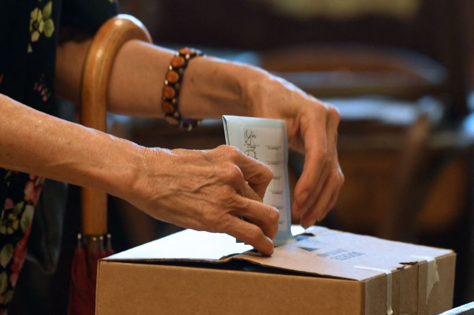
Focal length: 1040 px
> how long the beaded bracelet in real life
Roughly 0.068 meters.
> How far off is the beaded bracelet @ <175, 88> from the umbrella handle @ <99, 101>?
Roughly 0.085 meters.
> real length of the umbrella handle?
Roughly 0.180 meters.
